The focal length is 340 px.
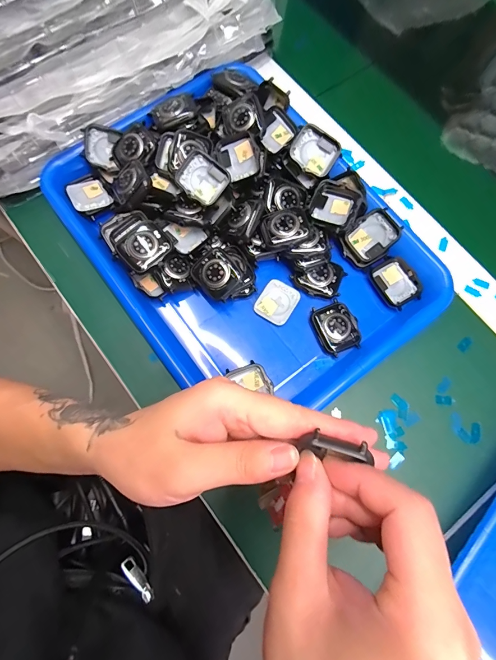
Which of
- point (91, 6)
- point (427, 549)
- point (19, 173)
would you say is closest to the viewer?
point (427, 549)

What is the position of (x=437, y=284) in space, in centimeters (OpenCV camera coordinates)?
(16.8, -4.0, 30.2)

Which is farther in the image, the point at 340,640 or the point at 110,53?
the point at 110,53

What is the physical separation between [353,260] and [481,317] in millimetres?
133

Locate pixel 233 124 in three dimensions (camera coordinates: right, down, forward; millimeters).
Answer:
(-14, -194, 320)

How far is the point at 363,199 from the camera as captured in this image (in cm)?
31.0

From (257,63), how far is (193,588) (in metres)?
0.587

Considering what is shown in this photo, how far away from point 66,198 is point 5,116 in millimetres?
74

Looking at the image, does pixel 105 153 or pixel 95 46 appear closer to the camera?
pixel 95 46

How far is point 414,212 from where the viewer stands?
0.348 meters

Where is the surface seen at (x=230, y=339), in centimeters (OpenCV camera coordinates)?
(-1.7, 0.9, 31.9)

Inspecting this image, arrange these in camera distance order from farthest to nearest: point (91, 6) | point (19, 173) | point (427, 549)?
1. point (19, 173)
2. point (91, 6)
3. point (427, 549)

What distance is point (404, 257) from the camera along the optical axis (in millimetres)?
317

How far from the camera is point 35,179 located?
12.89 inches

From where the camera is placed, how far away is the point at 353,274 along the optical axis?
32.7cm

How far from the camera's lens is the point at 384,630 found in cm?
12.1

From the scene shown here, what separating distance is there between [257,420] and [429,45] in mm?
2022

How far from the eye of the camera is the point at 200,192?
1.025ft

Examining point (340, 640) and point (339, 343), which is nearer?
point (340, 640)

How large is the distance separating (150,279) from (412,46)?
1841 millimetres

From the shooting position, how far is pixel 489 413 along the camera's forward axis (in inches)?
11.88

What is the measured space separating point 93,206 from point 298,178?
19.8cm

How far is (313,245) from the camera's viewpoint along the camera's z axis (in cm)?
30.4
